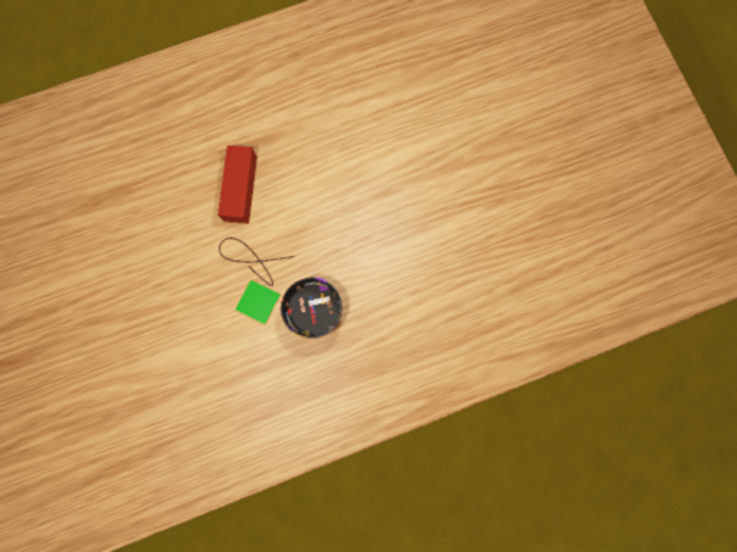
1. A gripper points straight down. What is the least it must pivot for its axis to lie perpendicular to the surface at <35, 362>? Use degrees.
0°.
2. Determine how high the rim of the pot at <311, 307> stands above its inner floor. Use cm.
4.3 centimetres.
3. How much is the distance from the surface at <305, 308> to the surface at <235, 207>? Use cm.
20.6 centimetres.
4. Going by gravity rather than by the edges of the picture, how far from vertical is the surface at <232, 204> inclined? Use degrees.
90°.
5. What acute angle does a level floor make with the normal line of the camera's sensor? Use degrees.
81°.
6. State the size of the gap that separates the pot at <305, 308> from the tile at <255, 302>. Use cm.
1.8 centimetres.
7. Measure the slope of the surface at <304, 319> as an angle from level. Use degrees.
0°.
